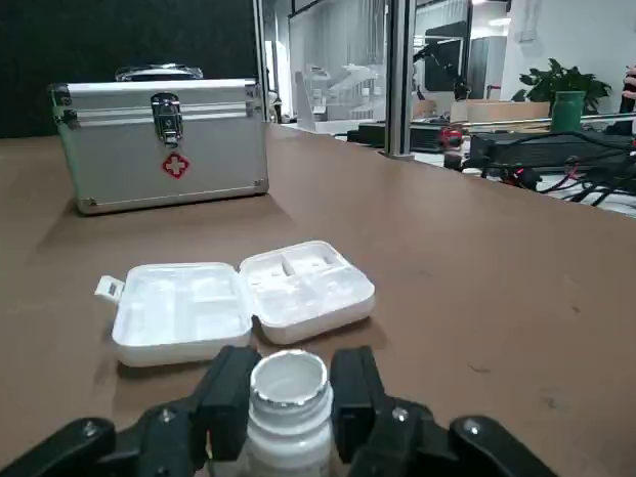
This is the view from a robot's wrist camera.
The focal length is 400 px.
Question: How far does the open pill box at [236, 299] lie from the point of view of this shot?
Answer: approximately 0.264 m

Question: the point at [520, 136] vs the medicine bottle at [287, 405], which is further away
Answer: the point at [520, 136]

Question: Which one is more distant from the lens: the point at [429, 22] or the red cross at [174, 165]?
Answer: the point at [429, 22]

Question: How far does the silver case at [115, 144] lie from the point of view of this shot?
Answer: approximately 0.483 m

